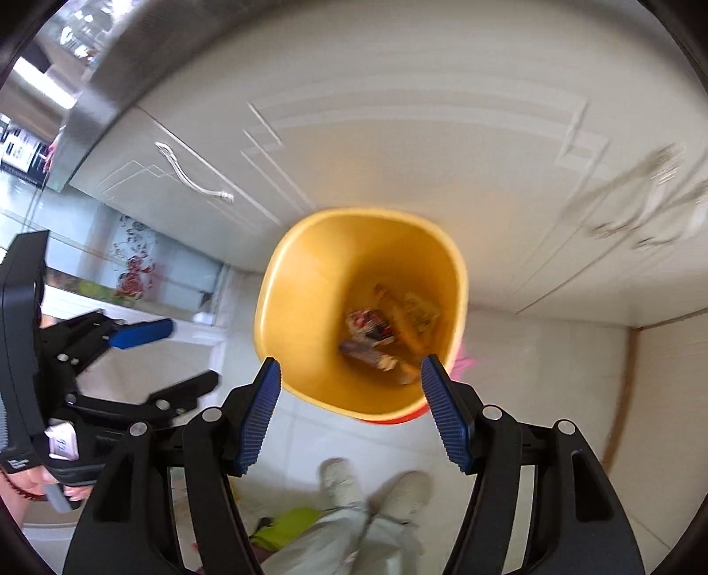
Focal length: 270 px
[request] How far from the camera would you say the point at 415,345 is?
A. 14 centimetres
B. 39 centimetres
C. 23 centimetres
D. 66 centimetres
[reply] B
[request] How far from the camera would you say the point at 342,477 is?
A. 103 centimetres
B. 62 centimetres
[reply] B
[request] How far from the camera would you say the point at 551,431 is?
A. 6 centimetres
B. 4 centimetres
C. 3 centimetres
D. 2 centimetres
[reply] A
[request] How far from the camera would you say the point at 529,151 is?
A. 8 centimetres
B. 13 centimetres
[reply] B
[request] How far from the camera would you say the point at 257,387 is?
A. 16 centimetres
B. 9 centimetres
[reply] B
